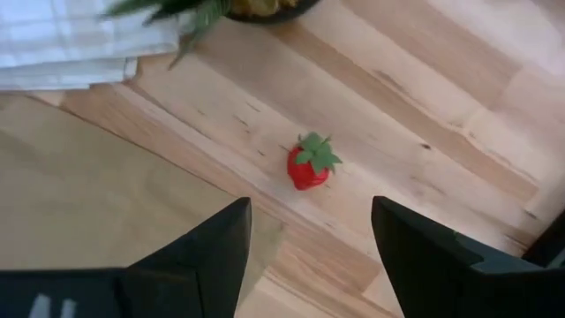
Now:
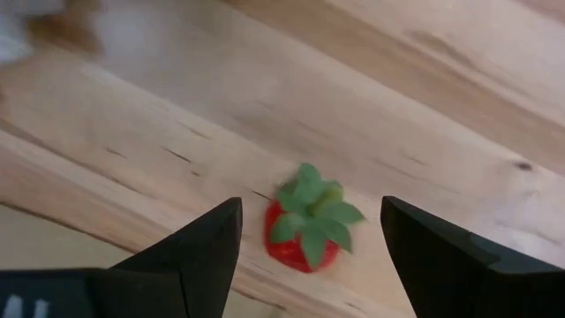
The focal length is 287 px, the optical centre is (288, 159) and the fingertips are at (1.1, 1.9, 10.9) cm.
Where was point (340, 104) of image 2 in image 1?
[335, 101]
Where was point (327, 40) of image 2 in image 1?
[332, 68]
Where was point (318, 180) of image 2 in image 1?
[319, 141]
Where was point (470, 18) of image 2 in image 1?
[403, 67]
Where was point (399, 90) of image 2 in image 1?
[368, 99]
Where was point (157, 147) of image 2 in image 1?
[228, 113]
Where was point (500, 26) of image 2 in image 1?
[417, 74]
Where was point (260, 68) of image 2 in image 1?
[295, 77]
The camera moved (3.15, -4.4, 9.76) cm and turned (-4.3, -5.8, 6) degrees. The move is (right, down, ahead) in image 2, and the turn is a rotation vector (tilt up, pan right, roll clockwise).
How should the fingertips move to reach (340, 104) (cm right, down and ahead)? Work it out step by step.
Match in image 1: (335, 101)
Lens distortion: small
Without the rotation = (335, 101) rotated by (4.3, 5.8, -6) degrees = (359, 70)
Shift in y = 70 − 104 = -34 px
Pixels from centre = 70 − 159 = -89 px
Depth = (focal length × move down − pixels from centre × move ahead) / shift = (287 × (-4.4) − (-89) × 9.76) / (-34) = (-1262.8 − (-868.64)) / (-34) = -394.16 / (-34) = 11.6 cm
Right of the camera = (x − centre x) × depth / focal length = (340 − 288) × 11.6 / 287 = 2.1 cm
Down from the camera = (y − centre y) × depth / focal length = (104 − 159) × 11.6 / 287 = -2.2 cm
From the fingertips = (right, down, depth) − fingertips = (2.1, -2.2, 11.6) − (1.1, 1.9, 10.9) = (1.0, -4.1, 0.7) cm
Would the fingertips close on that exact spot? no
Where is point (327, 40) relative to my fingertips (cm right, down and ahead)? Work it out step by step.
Match in image 1: (332, 68)
Lens distortion: small
Without the rotation = (332, 68) rotated by (4.3, 5.8, -6) degrees = (352, 36)
Shift in x = 352 − 327 = 25 px
Pixels from centre = 352 − 288 = 64 px
Depth = (focal length × move right − pixels from centre × move ahead) / shift = (287 × 3.15 − 64 × 9.76) / 25 = (904.05 − 624.64) / 25 = 279.41 / 25 = 11.2 cm
Right of the camera = (x − centre x) × depth / focal length = (327 − 288) × 11.2 / 287 = 1.5 cm
Down from the camera = (y − centre y) × depth / focal length = (40 − 159) × 11.2 / 287 = -4.6 cm
From the fingertips = (right, down, depth) − fingertips = (1.5, -4.6, 11.2) − (1.1, 1.9, 10.9) = (0.4, -6.5, 0.3) cm
Would the fingertips close on that exact spot? no
